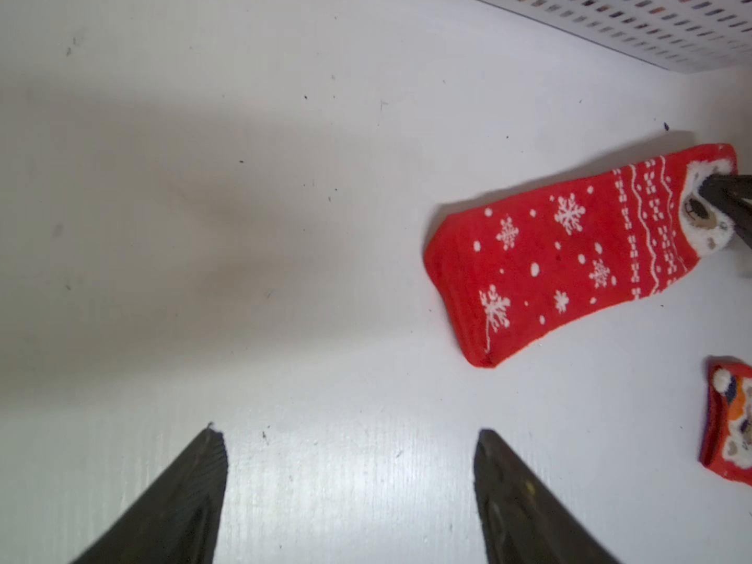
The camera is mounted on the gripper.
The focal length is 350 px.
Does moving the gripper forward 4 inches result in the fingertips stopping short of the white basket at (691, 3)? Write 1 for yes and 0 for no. 1
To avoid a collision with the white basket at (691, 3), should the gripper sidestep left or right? left
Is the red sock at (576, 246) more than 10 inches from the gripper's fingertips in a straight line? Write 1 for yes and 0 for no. 0
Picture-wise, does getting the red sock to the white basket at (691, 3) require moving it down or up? up
